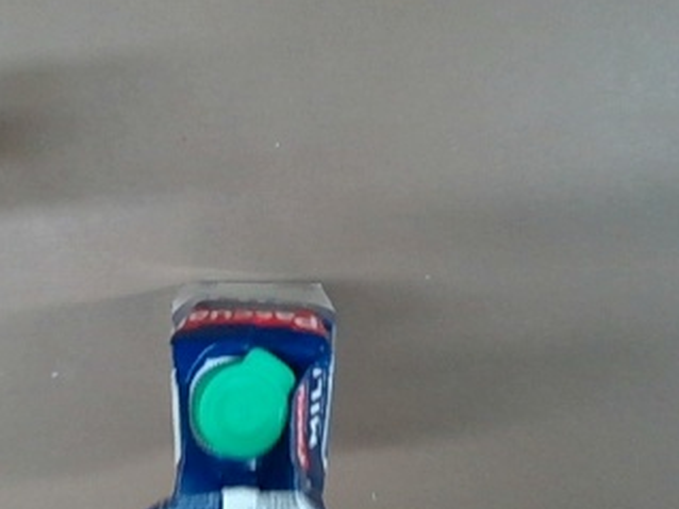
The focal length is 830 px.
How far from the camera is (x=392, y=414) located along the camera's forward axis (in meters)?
0.466

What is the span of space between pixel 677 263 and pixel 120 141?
309 mm

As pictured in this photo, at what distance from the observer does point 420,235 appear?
459mm

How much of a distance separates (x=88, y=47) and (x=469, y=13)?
20.0cm

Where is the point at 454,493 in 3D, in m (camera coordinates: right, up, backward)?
(0.065, -0.137, -0.474)

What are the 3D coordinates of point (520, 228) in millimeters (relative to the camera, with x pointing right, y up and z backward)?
(96, 13, -465)

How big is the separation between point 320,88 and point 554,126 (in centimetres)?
12.6

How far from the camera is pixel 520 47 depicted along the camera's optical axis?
1.500 ft

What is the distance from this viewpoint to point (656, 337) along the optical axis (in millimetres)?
479

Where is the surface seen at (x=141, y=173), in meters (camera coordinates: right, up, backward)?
(-0.107, 0.043, -0.439)

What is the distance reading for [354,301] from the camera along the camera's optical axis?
0.458 m

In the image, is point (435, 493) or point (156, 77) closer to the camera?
point (156, 77)

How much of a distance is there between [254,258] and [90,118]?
0.378 ft

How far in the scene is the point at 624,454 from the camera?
483 mm

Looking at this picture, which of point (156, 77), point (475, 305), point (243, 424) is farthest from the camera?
point (475, 305)

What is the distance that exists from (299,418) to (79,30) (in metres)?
0.264

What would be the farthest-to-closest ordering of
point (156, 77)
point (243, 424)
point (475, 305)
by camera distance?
point (475, 305) → point (156, 77) → point (243, 424)

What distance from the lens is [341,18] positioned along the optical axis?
0.445m

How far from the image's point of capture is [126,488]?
451 millimetres

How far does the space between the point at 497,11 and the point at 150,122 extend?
190 mm

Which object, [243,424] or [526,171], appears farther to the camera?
[526,171]

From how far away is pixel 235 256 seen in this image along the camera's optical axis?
1.470ft

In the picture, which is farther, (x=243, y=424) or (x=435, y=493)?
(x=435, y=493)
